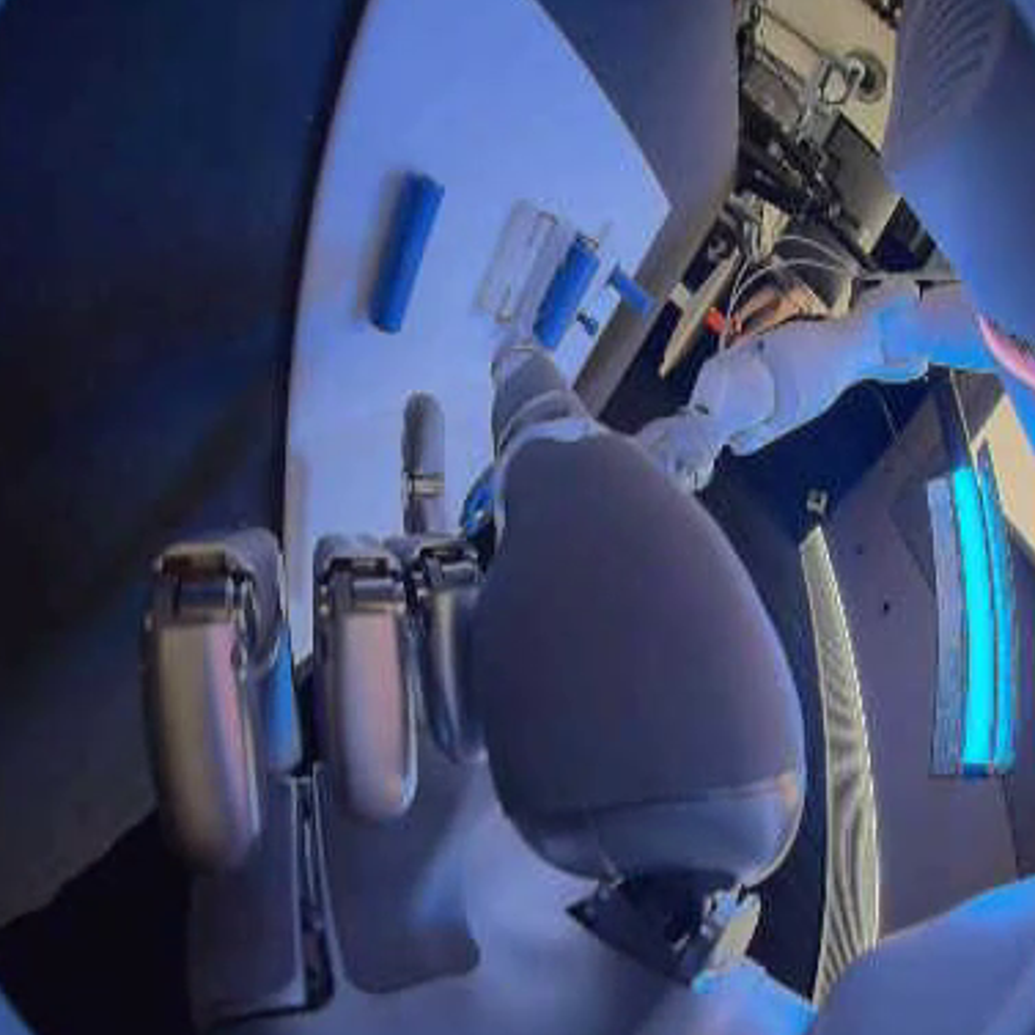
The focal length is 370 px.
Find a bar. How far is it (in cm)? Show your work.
Position in the image: (410, 251)
Edges: (380, 327), (426, 180)
Size in pixels = √((426 - 380)² + (327 - 180)²) = 154 px
Physical size ≈ 4.9 cm
Distance = focal length · physical size / size in pixels = 370 · 4.9 / 154 = 11.8 cm
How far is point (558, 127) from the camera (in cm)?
15.3
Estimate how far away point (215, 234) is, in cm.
7.9
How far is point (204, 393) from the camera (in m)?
0.107
